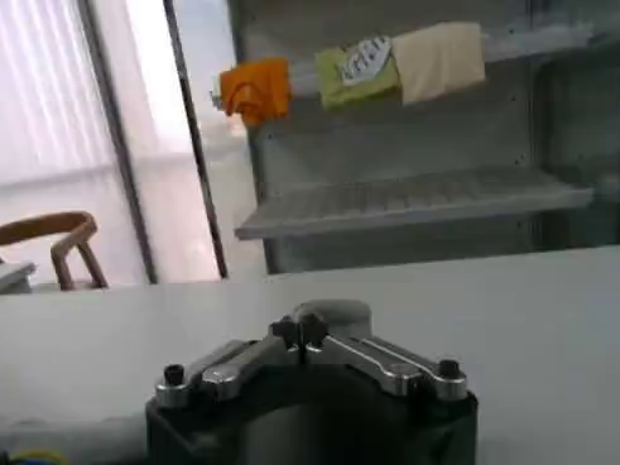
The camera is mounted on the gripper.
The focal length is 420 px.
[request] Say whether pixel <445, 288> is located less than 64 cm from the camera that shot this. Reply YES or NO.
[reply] YES
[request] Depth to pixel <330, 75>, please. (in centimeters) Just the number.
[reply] 104.1
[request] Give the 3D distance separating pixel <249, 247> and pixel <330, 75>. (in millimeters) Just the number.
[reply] 683
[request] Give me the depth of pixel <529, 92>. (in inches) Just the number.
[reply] 51.8
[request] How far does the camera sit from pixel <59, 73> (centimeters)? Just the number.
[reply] 181.3
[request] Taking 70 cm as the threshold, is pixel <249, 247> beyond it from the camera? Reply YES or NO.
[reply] YES
